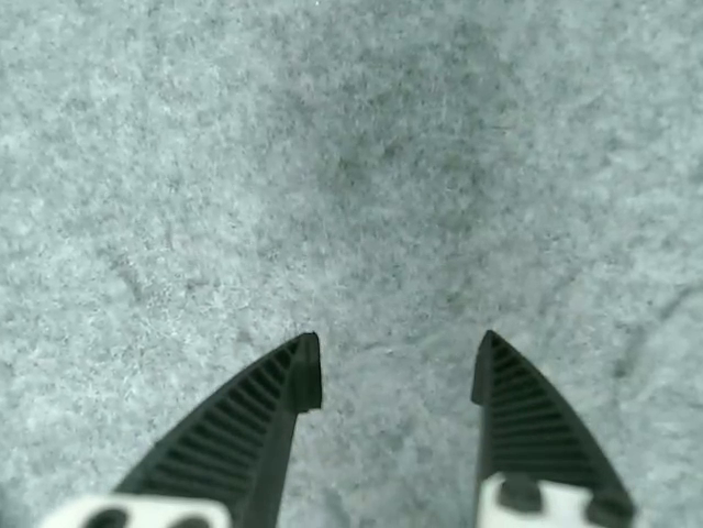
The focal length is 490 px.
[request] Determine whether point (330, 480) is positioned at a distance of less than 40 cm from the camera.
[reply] Yes.
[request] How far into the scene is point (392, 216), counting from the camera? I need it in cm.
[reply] Around 16.4 cm.
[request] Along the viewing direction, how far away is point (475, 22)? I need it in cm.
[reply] Around 15.4 cm.
